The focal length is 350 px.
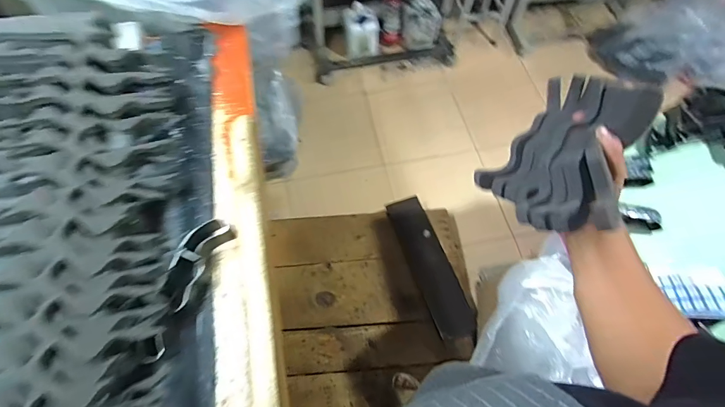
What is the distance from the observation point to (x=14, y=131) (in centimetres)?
57.1

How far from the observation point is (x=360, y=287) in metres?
1.430

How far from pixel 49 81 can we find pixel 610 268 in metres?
0.873

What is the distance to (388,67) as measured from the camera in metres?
2.146

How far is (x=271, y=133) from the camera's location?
1.161m

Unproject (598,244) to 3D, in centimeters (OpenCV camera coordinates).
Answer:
(26.7, 4.6, 40.2)

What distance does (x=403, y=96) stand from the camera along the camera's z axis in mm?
2013

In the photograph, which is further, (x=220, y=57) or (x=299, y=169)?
(x=299, y=169)

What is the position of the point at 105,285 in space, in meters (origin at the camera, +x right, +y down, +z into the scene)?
(-0.339, 0.108, 0.469)

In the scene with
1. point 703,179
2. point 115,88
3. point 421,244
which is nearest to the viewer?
point 115,88

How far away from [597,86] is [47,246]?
2.345 feet

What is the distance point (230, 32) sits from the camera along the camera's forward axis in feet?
2.447

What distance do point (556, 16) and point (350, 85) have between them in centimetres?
137.1

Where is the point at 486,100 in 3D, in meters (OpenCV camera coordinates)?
(0.650, -0.544, 1.866)

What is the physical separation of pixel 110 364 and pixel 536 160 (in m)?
0.569

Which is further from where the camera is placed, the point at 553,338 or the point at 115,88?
the point at 553,338

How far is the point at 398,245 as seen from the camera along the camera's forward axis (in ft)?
4.905

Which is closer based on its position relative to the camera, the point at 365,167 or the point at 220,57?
the point at 220,57

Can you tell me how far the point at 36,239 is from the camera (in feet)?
1.561

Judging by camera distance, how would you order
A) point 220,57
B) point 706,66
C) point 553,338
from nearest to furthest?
point 220,57 < point 553,338 < point 706,66

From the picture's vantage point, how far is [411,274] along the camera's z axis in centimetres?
144.6

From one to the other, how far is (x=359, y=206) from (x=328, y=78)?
780 millimetres

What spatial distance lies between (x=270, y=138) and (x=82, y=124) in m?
0.628
